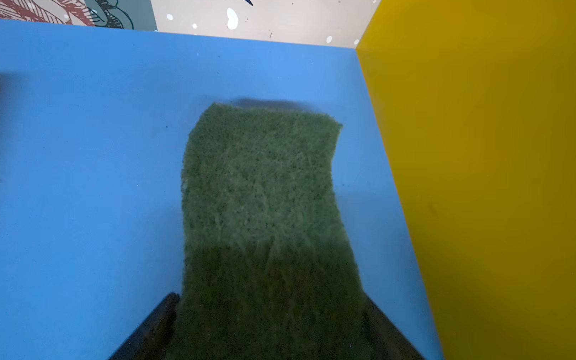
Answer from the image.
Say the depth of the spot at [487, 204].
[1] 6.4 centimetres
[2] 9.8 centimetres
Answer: 2
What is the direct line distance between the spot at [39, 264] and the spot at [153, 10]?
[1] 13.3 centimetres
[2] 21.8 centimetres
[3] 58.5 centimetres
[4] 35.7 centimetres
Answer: 4
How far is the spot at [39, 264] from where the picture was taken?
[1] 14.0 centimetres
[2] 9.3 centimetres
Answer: 2
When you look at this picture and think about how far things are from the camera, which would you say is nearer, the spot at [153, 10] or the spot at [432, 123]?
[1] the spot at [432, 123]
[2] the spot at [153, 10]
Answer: 1
